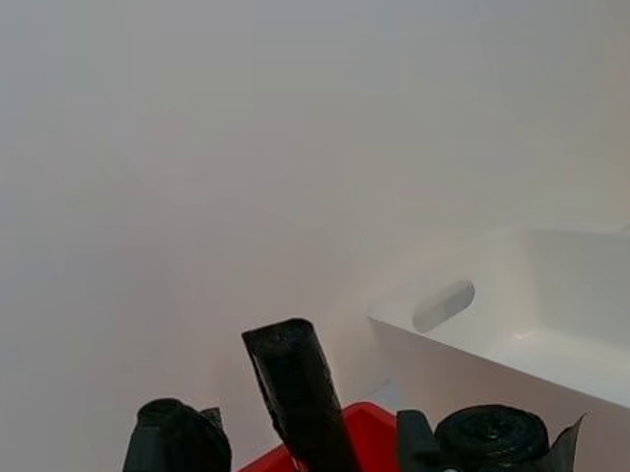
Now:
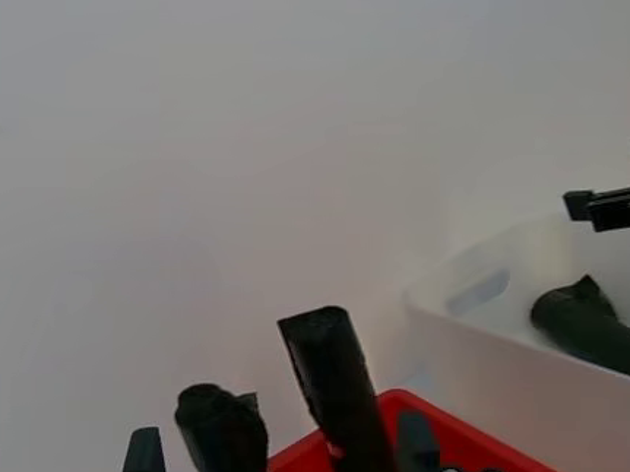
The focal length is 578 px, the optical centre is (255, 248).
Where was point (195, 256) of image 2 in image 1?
[159, 266]
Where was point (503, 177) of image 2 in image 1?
[469, 192]
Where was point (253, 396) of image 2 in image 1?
[216, 411]
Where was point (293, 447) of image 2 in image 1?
[256, 464]
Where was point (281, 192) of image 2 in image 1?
[248, 202]
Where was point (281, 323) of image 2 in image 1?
[245, 336]
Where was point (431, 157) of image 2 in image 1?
[399, 170]
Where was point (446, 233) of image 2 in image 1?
[413, 246]
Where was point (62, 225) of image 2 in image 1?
[21, 233]
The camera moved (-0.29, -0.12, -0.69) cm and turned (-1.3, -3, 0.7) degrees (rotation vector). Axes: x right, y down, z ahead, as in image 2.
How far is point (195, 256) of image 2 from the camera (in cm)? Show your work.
In image 1: (159, 266)
Lens distortion: small
With the camera's turn undone = (159, 266) rotated by (1.3, 3, -0.7) degrees = (190, 254)
Disparity in x = 190 - 195 = -5 px, too small to triangulate
Depth: about 46.7 cm
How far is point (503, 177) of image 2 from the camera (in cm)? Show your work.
In image 1: (469, 192)
Lens distortion: small
With the camera's turn undone = (469, 192) rotated by (1.3, 3, -0.7) degrees = (504, 175)
Disparity in y = 175 - 177 = -2 px, too small to triangulate
Depth: about 59.7 cm
